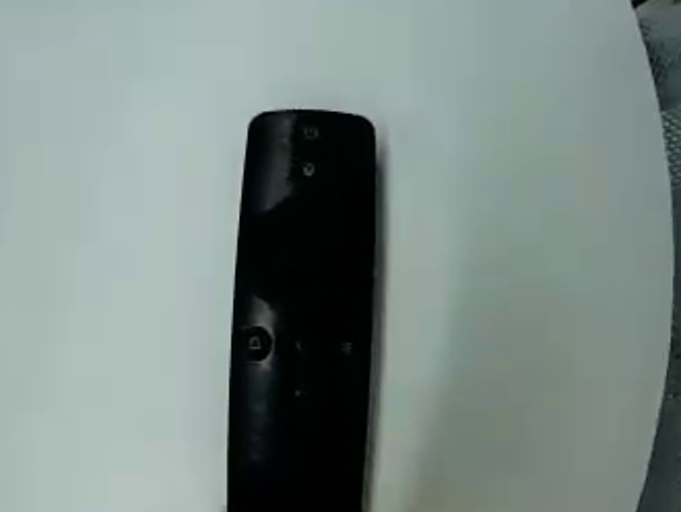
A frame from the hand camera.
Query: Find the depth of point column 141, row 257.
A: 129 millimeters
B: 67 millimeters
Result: A: 129 millimeters
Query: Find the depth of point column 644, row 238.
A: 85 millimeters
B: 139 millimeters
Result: B: 139 millimeters
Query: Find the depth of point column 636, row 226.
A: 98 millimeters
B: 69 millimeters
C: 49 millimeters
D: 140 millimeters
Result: D: 140 millimeters
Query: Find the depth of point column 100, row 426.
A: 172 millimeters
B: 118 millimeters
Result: B: 118 millimeters
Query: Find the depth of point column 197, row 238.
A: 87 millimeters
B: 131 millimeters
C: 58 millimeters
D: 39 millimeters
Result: B: 131 millimeters
